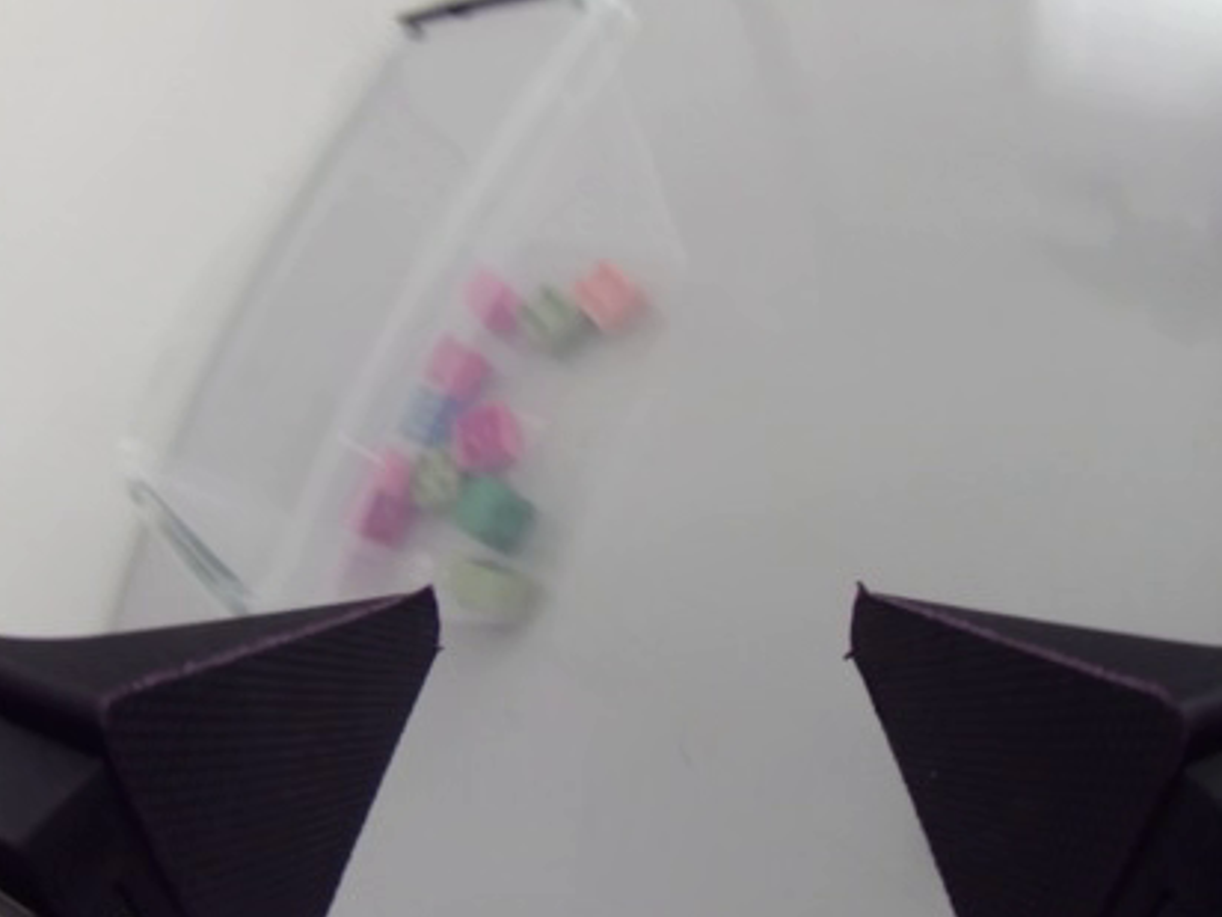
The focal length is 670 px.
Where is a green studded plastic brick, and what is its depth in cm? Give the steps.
Position in the image: (496, 511)
Opposite edges: (462, 496), (528, 529)
Apparent span = sqrt((528 - 462)^2 + (529 - 496)^2) = 74 px
Real span: about 3.9 cm
Depth = focal length * real span / apparent span = 670 * 3.9 / 74 = 35.3 cm
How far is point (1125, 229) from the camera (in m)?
0.289
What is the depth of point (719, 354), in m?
0.355
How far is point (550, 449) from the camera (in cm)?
37.4
